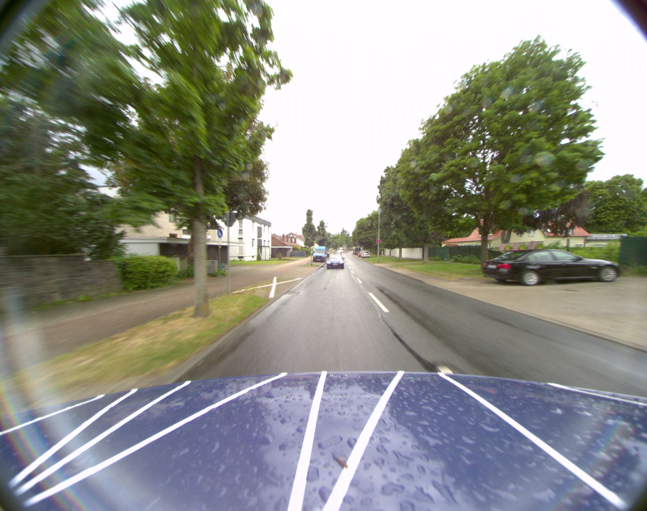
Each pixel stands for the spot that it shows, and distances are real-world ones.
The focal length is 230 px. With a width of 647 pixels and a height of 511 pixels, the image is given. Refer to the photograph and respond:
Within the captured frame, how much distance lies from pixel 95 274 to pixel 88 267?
13.2 inches

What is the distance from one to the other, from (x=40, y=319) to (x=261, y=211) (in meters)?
13.5

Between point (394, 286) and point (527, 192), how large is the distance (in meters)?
6.87

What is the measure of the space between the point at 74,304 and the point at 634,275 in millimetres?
21956

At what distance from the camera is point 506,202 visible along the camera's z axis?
32.8ft

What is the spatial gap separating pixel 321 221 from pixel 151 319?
38.7 meters

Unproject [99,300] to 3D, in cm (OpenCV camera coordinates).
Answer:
(-738, 138, 746)

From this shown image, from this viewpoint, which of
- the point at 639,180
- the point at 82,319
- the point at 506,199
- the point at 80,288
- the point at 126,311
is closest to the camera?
the point at 82,319

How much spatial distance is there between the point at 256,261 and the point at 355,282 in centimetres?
2148

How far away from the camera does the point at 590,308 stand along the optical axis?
20.6 ft

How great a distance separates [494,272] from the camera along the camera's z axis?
379 inches

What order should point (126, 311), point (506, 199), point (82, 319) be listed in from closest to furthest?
1. point (82, 319)
2. point (126, 311)
3. point (506, 199)

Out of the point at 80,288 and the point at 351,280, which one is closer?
the point at 80,288

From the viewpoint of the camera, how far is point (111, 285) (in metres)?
7.97

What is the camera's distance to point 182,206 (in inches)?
170

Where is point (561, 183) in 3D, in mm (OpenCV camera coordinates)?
(12479, -3927, 11979)

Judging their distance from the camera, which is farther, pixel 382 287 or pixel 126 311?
pixel 382 287

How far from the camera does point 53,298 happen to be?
6184mm

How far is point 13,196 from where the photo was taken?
6.74m

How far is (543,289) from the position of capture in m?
9.18

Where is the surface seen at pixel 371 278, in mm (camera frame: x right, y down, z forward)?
(3193, 1423, 15666)

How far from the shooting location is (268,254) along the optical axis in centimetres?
4054

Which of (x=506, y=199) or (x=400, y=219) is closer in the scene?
(x=506, y=199)
